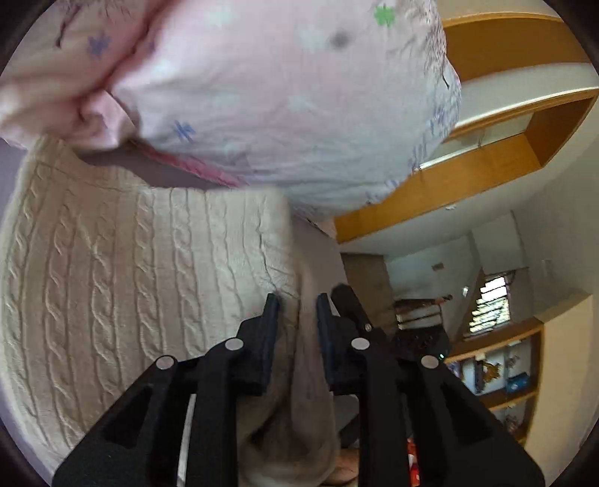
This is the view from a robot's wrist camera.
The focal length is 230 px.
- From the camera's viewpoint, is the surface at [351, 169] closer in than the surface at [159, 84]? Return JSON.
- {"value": false}
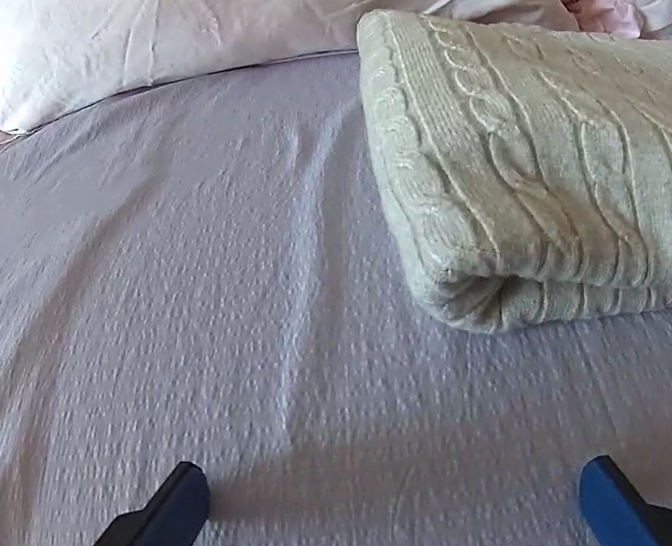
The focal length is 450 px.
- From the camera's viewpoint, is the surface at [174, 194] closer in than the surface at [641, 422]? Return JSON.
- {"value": false}
